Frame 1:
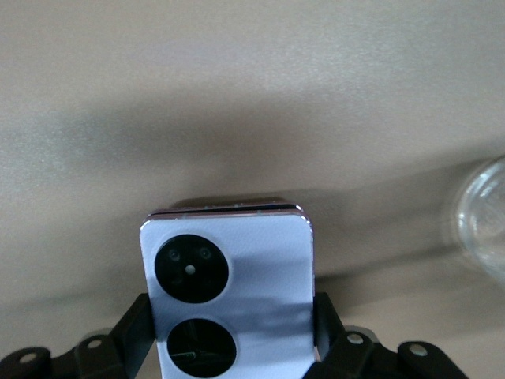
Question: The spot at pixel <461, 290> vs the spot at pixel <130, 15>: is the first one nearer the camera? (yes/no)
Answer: no

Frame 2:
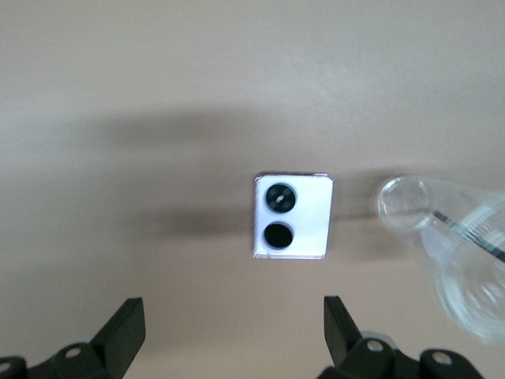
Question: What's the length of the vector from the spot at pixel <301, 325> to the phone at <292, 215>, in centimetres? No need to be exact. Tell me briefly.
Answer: Close to 14 cm.

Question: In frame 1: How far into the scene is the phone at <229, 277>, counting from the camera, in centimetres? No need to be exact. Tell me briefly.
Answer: Looks like 13 cm.

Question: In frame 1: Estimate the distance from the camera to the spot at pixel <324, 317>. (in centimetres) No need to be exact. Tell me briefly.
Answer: That's 13 cm.

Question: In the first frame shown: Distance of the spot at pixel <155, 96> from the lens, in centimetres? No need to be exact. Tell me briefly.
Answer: The camera is 14 cm from the spot at pixel <155, 96>.

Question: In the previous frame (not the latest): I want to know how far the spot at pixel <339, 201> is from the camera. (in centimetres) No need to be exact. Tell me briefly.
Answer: Somewhere near 15 cm.

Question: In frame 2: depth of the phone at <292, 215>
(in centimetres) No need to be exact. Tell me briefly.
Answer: Approximately 32 cm.

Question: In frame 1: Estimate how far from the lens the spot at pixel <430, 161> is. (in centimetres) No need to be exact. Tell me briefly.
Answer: 14 cm or so.

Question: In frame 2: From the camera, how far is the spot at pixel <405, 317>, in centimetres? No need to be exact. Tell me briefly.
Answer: Roughly 36 cm from the viewpoint.

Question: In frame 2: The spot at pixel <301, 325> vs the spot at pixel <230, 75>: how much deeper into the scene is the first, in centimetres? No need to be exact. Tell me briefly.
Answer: The spot at pixel <301, 325> is 7 cm farther back.

